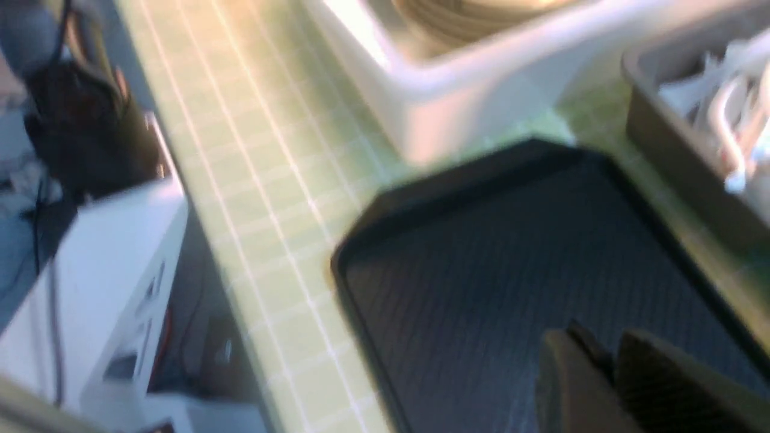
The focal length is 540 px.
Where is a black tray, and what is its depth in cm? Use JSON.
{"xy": [480, 258], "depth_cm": 50.5}
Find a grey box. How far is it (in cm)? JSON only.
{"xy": [674, 144], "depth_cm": 49.8}
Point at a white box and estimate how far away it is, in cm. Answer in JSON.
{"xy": [446, 103], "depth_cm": 47.5}
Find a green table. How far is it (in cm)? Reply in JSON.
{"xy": [252, 174], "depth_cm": 55.0}
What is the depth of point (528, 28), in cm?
44.6
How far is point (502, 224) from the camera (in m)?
0.523
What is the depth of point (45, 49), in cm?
39.8
